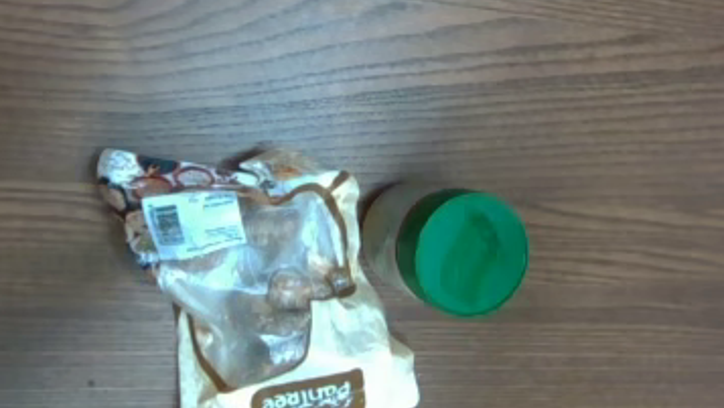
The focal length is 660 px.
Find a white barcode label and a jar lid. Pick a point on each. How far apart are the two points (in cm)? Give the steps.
White barcode label: at (195, 220), depth ≈ 34.7 cm
Jar lid: at (461, 238), depth ≈ 34.2 cm
Offset in the image plane ≈ 13.9 cm
Depth offset = 34.7 - 34.2 = 0.5 cm
Total distance = √(offset in the image plane² + depth offset²) = √(13.9² + 0.5²) = 13.9 cm
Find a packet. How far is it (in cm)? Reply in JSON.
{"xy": [242, 234], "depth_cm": 35.4}
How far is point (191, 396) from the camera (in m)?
0.383
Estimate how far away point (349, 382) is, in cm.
39.0
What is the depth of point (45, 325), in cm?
37.4
